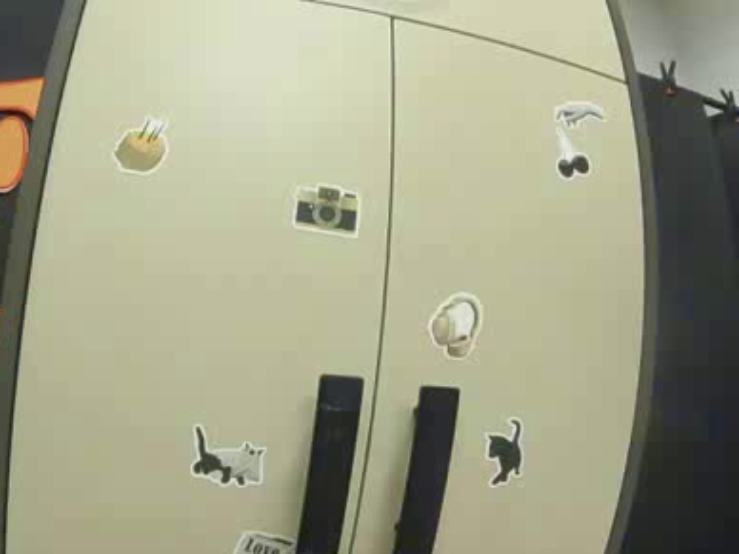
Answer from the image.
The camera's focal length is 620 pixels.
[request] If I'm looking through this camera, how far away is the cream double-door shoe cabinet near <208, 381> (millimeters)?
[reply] 408
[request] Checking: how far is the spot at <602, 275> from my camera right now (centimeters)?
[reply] 52.3
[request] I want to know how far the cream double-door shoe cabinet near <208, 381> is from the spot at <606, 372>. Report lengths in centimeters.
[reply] 34.4
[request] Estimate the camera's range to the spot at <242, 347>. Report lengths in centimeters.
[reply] 42.0
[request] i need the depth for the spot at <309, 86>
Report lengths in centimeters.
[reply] 47.0
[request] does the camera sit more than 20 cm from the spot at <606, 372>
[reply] Yes
